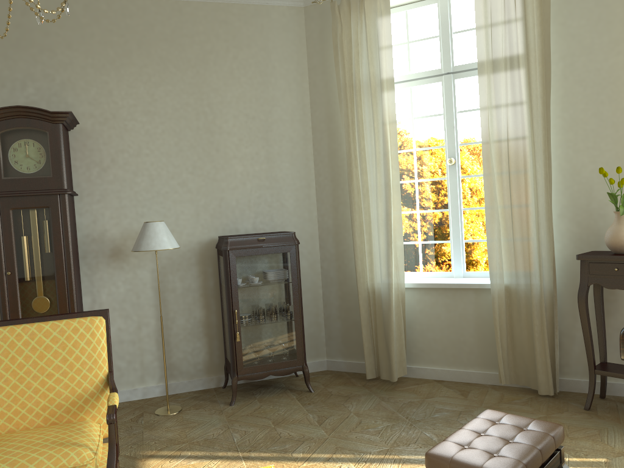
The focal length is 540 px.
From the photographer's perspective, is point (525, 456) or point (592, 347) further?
point (592, 347)

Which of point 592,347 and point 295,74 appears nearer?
point 592,347

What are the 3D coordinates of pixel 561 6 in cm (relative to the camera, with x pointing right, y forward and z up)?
(190, 412, 174)

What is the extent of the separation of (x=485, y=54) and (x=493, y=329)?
2.23m

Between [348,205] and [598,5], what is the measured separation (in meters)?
2.51

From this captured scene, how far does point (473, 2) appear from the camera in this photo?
186 inches

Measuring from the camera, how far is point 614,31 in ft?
13.0

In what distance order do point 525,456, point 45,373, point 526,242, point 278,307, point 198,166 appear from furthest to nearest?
1. point 198,166
2. point 278,307
3. point 526,242
4. point 45,373
5. point 525,456

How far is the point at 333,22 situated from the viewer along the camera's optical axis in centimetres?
482

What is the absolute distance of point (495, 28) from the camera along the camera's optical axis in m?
4.18

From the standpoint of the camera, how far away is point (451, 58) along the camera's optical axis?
189 inches

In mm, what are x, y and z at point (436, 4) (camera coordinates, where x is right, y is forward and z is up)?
(1117, 4869, 2067)

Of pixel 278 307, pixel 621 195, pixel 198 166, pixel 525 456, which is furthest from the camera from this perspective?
pixel 198 166

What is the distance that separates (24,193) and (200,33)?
81.2 inches

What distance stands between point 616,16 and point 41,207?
449 cm

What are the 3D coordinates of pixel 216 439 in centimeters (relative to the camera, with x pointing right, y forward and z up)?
(-67, 379, -144)

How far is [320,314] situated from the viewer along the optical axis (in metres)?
5.25

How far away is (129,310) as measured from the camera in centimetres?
472

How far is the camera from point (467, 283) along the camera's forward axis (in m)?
4.54

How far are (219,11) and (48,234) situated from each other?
2.47 metres

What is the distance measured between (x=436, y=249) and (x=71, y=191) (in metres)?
3.17

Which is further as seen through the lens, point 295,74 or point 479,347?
point 295,74

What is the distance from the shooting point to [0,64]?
173 inches
